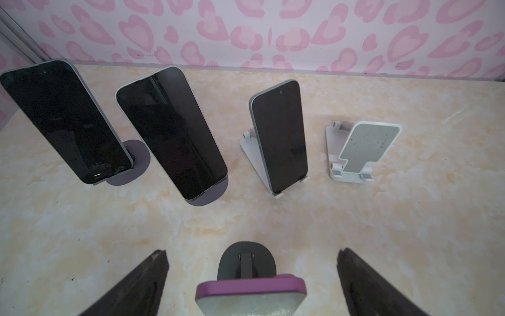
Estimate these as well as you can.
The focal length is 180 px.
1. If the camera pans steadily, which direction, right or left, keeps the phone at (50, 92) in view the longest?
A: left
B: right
A
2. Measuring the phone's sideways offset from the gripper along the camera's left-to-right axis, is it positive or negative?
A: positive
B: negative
B
